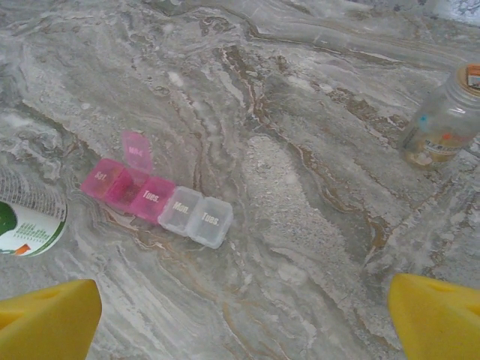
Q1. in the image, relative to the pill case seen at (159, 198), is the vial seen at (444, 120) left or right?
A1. right

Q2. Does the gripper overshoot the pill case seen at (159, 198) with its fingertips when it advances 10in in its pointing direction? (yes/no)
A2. yes

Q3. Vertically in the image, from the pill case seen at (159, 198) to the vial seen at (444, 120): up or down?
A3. up

